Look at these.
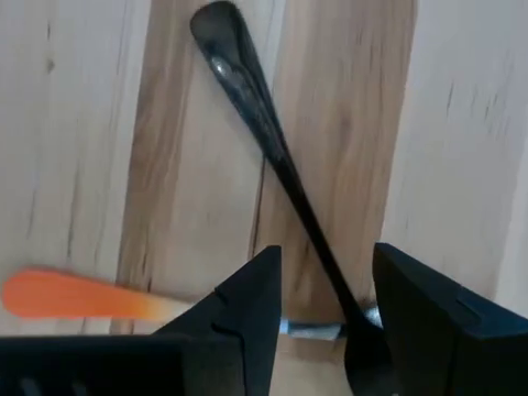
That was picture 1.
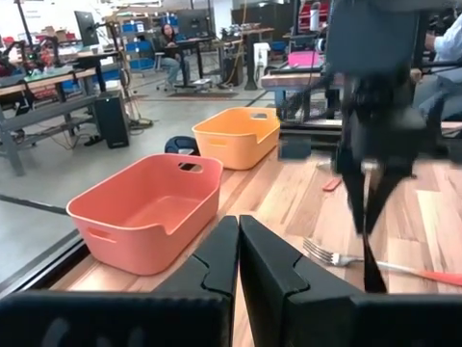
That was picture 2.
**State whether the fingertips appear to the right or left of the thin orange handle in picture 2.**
left

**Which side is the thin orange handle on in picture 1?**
left

